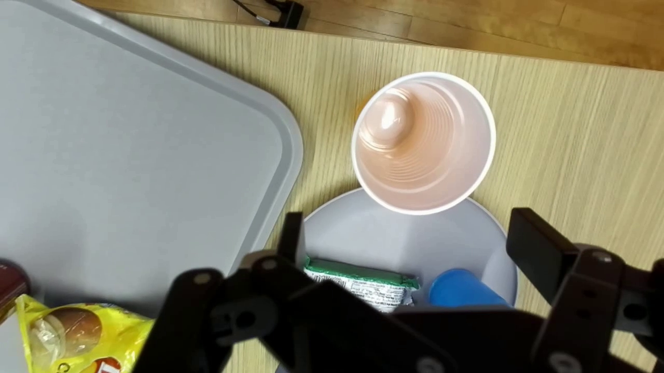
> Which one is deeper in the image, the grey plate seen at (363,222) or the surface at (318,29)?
the surface at (318,29)
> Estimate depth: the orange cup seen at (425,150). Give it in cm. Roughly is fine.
32 cm
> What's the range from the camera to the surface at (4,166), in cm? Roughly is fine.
34 cm
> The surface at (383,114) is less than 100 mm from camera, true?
nope
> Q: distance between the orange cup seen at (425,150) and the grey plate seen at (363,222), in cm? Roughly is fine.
10 cm
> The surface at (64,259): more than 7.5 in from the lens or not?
yep
